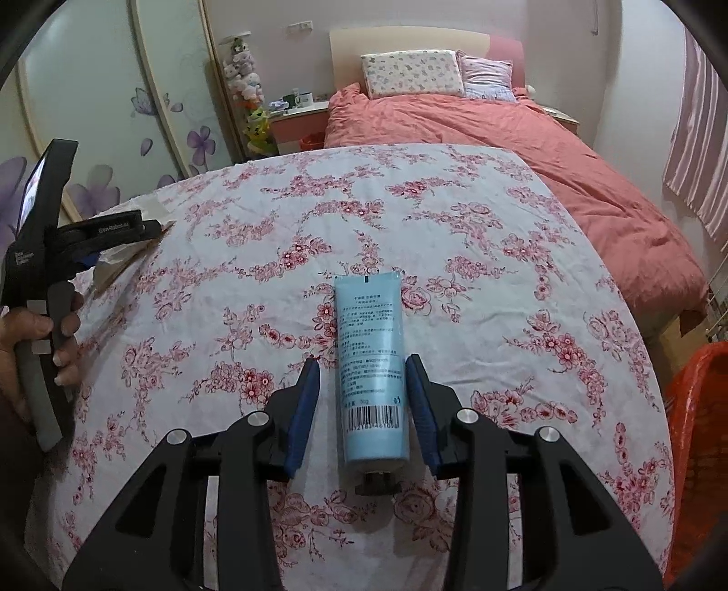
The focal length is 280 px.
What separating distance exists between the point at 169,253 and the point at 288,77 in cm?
214.0

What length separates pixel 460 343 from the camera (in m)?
0.137

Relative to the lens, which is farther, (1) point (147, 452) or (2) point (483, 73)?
(2) point (483, 73)

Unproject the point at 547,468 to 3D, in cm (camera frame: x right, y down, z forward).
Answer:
(4.9, 4.6, 5.2)

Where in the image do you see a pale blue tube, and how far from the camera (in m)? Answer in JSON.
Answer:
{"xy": [371, 364], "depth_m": 0.116}

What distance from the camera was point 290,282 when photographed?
0.565 feet

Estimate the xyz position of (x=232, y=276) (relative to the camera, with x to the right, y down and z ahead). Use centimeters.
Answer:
(-9.2, -1.3, 18.2)

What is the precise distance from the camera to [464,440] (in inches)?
2.78

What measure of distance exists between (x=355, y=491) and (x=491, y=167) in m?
0.306

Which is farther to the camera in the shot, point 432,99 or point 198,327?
point 432,99

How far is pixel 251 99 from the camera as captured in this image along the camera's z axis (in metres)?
1.555

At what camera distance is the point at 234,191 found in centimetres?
26.5

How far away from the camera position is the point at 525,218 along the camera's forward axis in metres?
0.199

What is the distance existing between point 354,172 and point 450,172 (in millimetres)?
95

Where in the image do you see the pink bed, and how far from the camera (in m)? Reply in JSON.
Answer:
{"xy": [523, 132], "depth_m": 1.062}

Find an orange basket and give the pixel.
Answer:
(699, 437)

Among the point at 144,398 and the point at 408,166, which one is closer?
the point at 144,398

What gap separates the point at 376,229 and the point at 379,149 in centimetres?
15.4

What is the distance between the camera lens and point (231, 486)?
0.050 meters

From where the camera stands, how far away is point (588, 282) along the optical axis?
0.499ft
